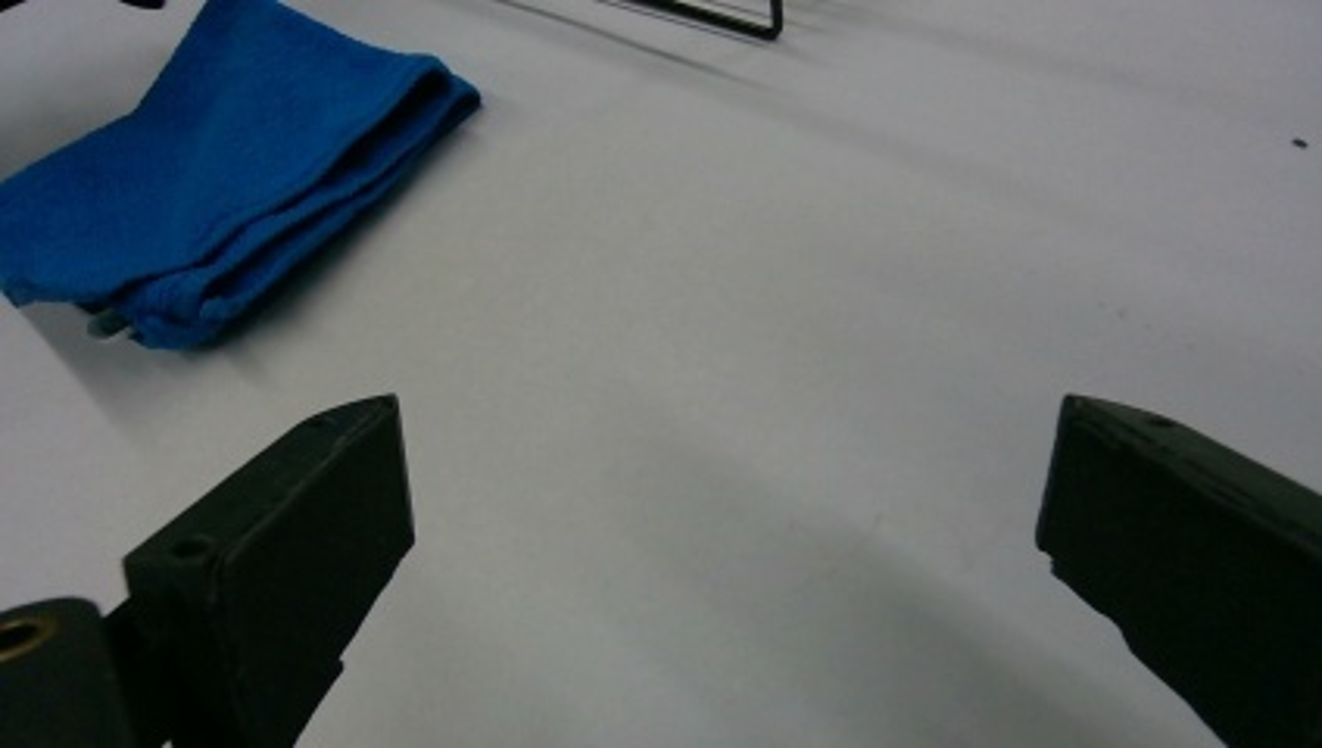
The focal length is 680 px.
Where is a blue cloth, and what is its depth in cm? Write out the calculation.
Pixel: (235, 154)
Edge pixels: (64, 302), (360, 42)
Span in pixels = sqrt((360 - 64)^2 + (302 - 42)^2) = 394 px
Actual span ≈ 13.8 cm
Depth = focal length * actual span / span in pixels = 680 * 13.8 / 394 = 23.8 cm
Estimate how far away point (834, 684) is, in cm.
12.5
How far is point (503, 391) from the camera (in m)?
0.180
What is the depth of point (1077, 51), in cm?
22.0
